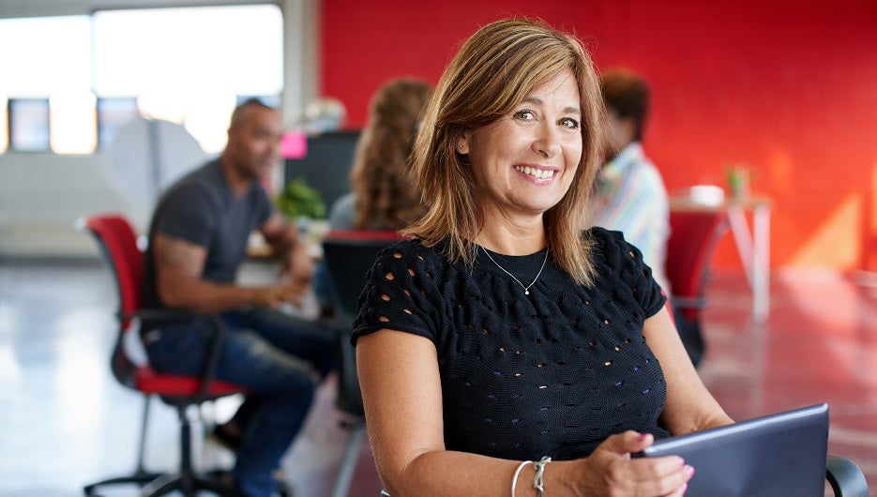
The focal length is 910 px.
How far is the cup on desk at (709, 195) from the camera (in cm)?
934.4
